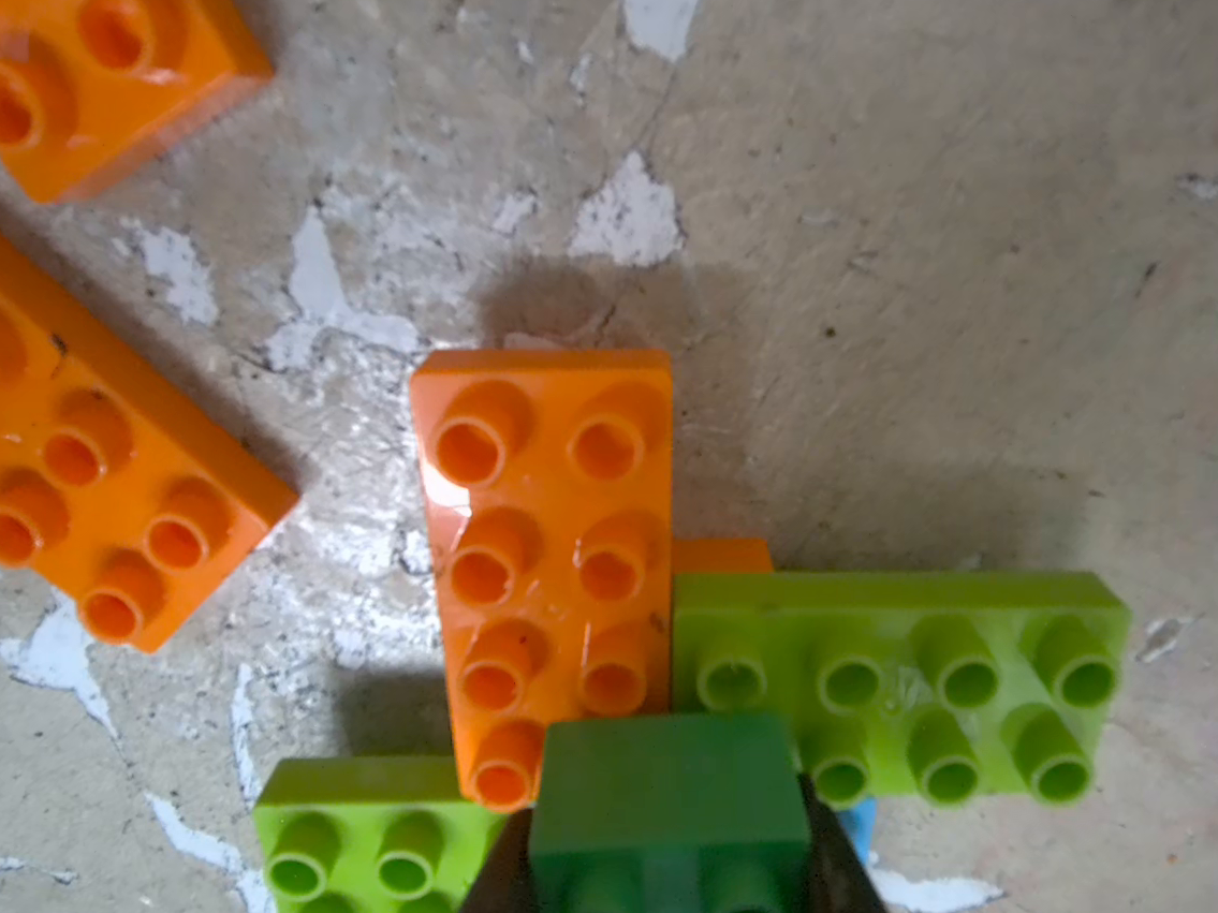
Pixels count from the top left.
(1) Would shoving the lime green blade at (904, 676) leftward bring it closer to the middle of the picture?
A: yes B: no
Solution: A
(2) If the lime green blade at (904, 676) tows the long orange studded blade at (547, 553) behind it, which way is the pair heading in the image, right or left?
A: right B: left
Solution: A
